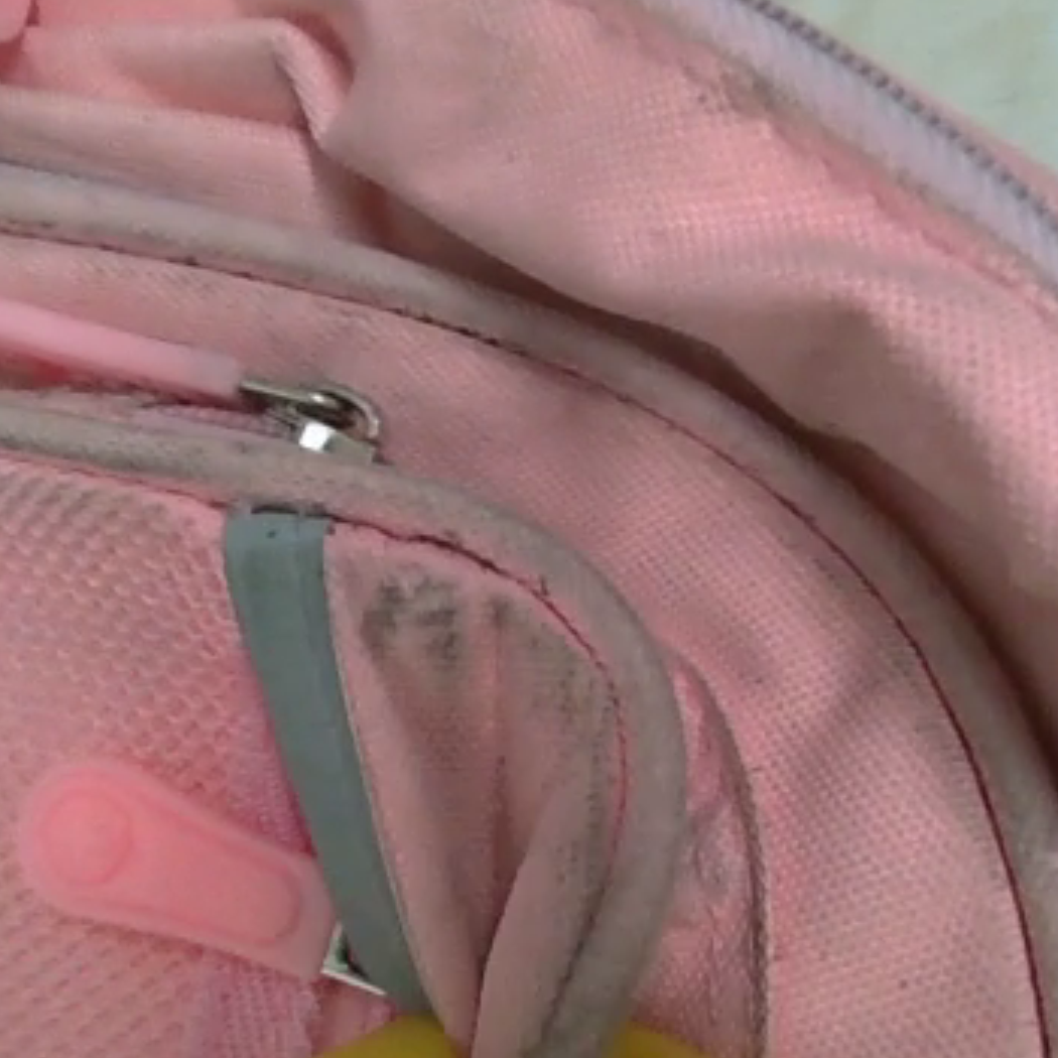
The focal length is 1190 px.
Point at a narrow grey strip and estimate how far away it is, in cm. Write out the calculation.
Pixel: (270, 548)
Edge pixels: (269, 513), (366, 978)
Size in pixels = sqrt((366 - 269)^2 + (978 - 513)^2) = 475 px
Physical size: about 3.7 cm
Distance from the camera = focal length * physical size / size in pixels = 1190 * 3.7 / 475 = 9.3 cm
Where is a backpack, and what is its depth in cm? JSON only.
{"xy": [297, 482], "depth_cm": 9.5}
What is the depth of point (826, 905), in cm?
8.4
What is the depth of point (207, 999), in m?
0.094
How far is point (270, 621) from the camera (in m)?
0.093
